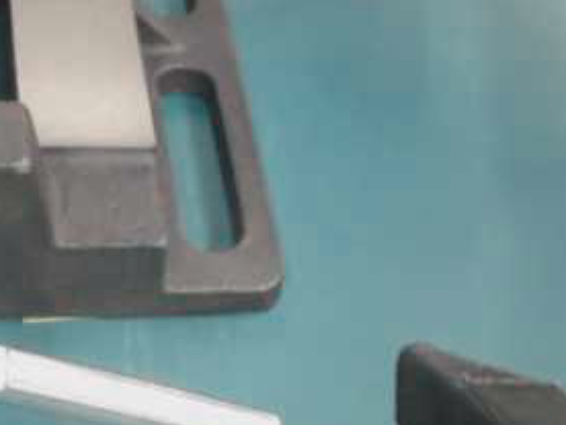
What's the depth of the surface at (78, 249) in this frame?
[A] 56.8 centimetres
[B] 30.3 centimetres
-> B
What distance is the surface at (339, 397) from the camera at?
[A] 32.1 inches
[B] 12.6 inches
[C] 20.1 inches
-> B
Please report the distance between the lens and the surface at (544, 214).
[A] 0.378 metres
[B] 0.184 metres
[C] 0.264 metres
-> A
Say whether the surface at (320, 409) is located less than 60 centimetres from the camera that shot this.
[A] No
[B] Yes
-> B
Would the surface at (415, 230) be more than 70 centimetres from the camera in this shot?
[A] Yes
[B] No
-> B
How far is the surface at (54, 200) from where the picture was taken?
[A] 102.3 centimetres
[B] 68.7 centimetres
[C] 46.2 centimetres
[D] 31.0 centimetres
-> D
